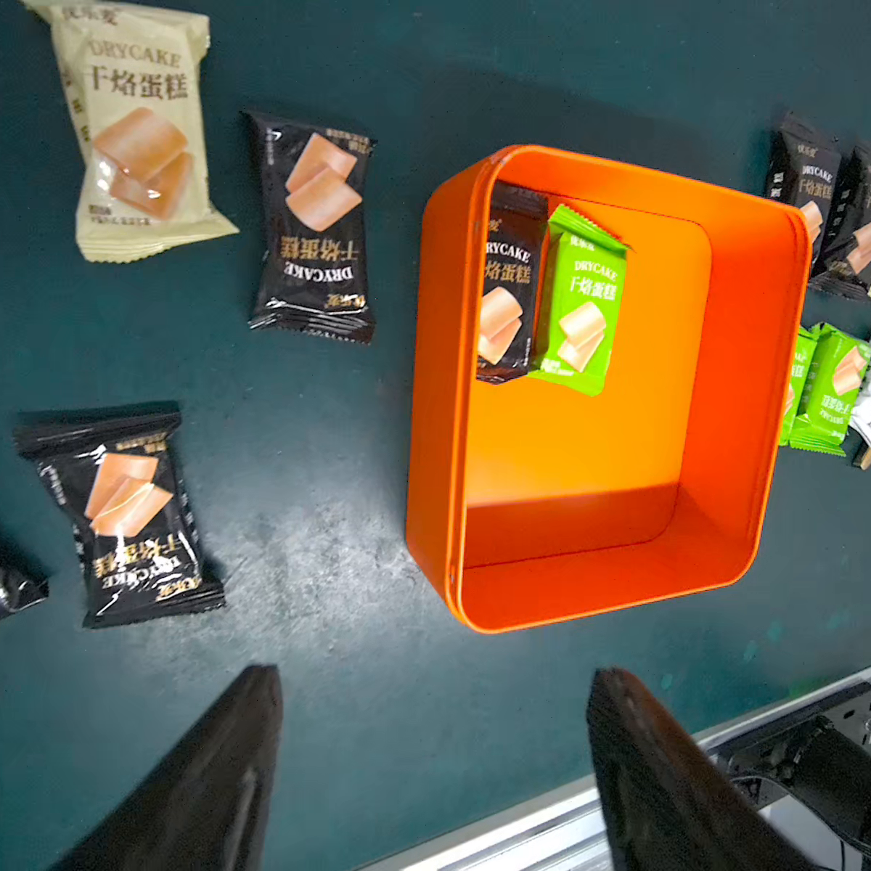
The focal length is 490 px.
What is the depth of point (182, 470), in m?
0.202
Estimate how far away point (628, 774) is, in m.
0.082
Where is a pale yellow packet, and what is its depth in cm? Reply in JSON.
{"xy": [128, 49], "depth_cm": 15.8}
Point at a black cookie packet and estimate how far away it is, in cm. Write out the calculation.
Location: (103, 458)
Endpoints: (93, 412), (144, 619)
Span in pixels = sqrt((144 - 93)^2 + (619 - 412)^2) = 213 px
Real span: about 7.9 cm
Depth = focal length * real span / span in pixels = 490 * 7.9 / 213 = 18.2 cm
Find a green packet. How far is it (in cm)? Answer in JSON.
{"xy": [587, 258], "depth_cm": 23.6}
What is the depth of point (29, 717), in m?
0.198
